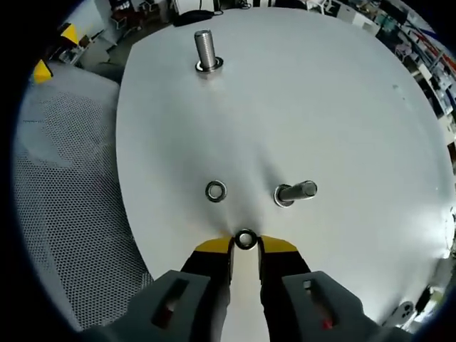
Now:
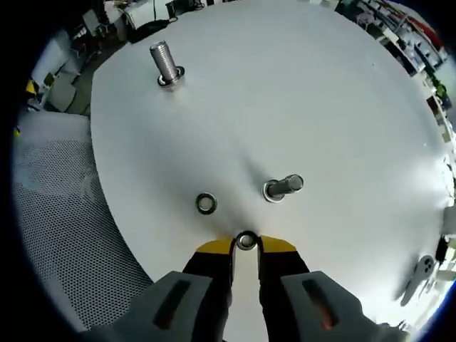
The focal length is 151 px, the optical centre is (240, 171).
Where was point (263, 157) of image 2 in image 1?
[282, 161]
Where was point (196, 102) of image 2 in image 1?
[228, 94]
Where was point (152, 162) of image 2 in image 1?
[173, 141]
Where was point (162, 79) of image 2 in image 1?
[199, 65]
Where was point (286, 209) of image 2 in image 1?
[291, 216]
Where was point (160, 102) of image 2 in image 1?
[193, 87]
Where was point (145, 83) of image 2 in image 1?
[182, 65]
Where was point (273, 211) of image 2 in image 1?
[278, 215]
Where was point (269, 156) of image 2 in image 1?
[287, 161]
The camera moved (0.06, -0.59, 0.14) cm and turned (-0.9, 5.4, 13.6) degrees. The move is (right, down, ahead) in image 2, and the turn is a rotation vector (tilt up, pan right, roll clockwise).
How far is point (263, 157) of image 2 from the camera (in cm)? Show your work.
In image 1: (282, 161)
Lens distortion: small
Without the rotation = (282, 161) rotated by (0.9, -5.4, -13.6) degrees = (263, 151)
Disparity in y = 151 - 157 = -6 px, too small to triangulate
Depth ≈ 13.5 cm
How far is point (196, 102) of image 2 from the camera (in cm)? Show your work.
In image 1: (228, 94)
Lens distortion: too large to triangulate
Depth ≈ 14.7 cm
